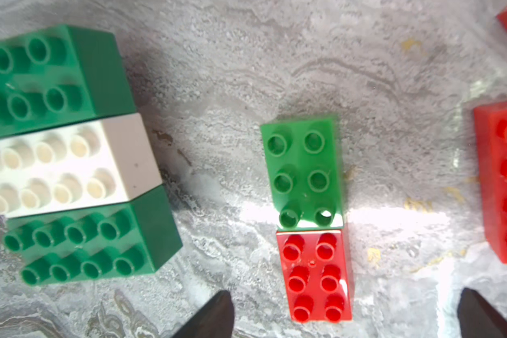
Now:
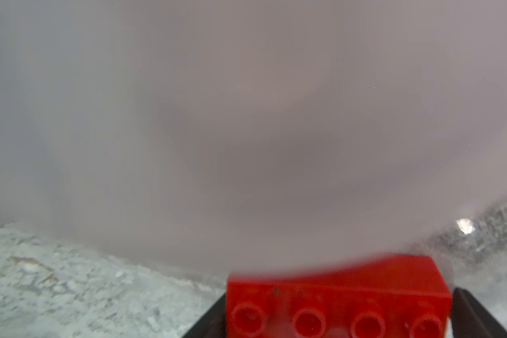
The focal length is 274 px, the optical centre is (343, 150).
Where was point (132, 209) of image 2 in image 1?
out of view
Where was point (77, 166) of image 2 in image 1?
out of view
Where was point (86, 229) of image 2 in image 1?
out of view
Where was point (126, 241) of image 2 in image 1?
out of view
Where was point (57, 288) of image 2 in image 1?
out of view
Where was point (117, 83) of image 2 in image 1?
out of view
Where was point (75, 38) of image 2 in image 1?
out of view
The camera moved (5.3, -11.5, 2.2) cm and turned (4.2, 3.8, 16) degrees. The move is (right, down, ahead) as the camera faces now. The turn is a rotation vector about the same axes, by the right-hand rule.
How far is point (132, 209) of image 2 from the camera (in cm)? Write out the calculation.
Match in image 1: out of view, so can't triangulate
Depth ≈ 9.1 cm
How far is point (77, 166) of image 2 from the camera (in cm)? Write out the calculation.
Match in image 1: out of view, so can't triangulate
Depth ≈ 8.8 cm
